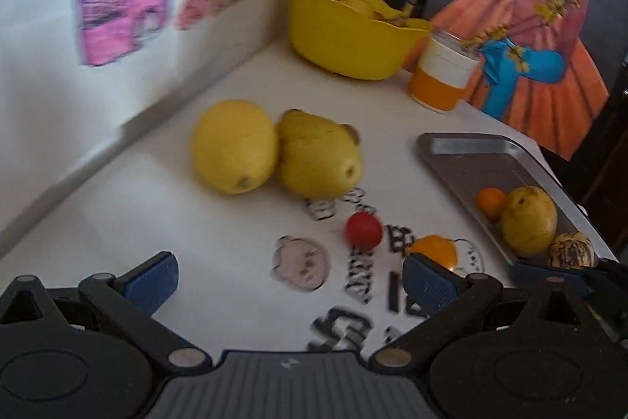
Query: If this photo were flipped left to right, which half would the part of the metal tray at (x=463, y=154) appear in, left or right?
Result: Left.
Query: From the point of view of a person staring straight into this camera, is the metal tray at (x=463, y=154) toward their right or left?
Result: Left.
